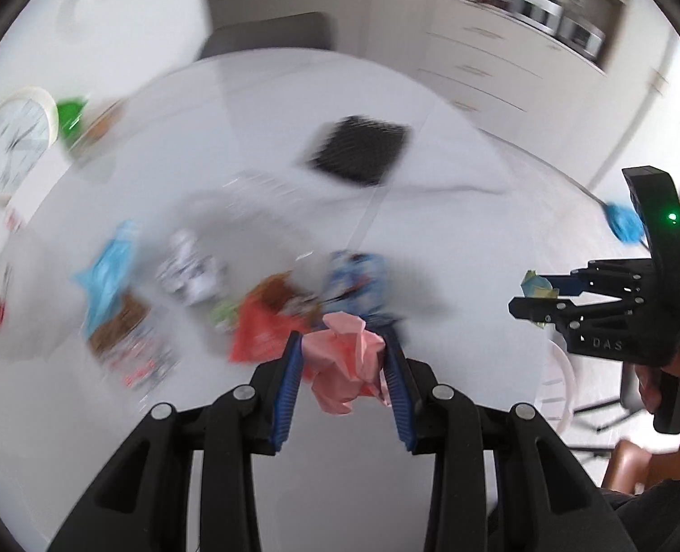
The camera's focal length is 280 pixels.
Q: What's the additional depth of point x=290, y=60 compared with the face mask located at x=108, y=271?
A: about 12.2 inches
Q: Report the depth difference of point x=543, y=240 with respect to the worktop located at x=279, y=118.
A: about 33.3 inches
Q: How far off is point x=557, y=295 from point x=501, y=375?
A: about 3.6 inches
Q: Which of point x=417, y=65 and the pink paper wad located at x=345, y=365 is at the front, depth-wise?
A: the pink paper wad located at x=345, y=365
